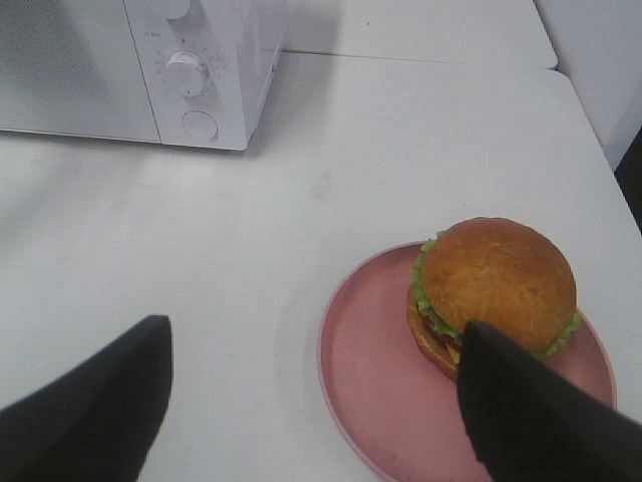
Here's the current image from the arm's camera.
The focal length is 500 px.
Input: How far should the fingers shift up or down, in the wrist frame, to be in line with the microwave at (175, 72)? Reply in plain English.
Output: Viewed through the wrist-mounted camera, the microwave is displaced vertically from the gripper's boresight by 0.036 m up.
